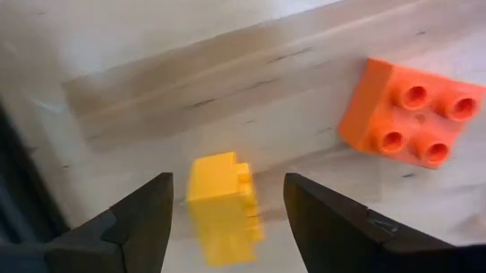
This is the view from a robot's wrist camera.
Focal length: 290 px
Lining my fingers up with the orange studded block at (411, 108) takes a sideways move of 6 cm right.
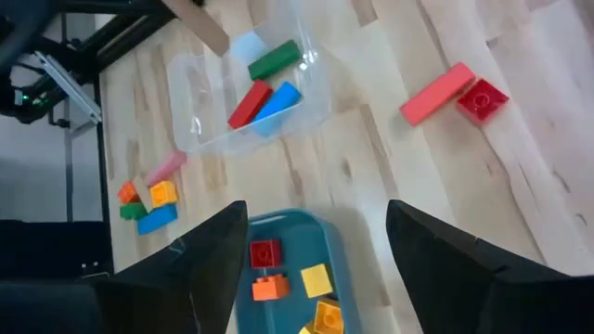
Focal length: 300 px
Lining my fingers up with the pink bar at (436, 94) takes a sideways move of 14 cm right.
